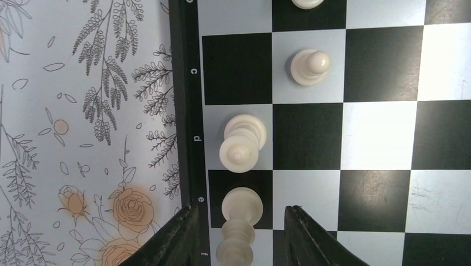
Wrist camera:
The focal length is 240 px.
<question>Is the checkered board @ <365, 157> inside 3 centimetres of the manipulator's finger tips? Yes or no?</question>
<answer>no</answer>
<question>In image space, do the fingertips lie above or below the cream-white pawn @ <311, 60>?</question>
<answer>below</answer>
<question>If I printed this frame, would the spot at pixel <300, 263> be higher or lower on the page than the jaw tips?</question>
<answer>lower</answer>
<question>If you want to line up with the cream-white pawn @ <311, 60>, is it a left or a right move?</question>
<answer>right</answer>
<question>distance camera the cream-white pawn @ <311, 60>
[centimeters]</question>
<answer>9.0 centimetres</answer>
